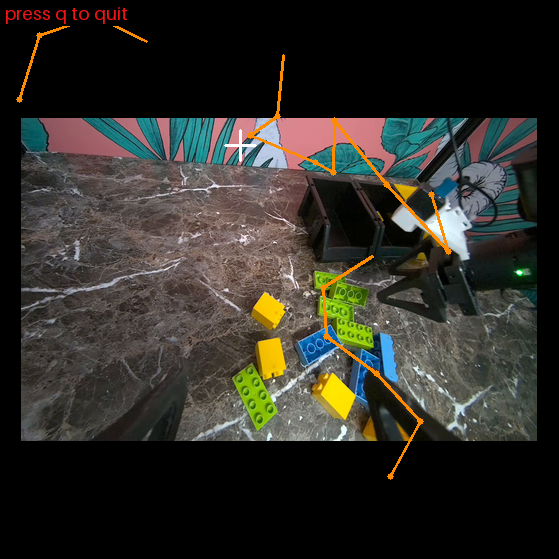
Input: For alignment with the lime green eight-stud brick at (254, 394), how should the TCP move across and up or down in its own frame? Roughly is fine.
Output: left by 2 cm; down by 15 cm
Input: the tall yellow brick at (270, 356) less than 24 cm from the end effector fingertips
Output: yes
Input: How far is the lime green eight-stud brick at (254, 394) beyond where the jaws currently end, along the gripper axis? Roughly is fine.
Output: approximately 8 cm
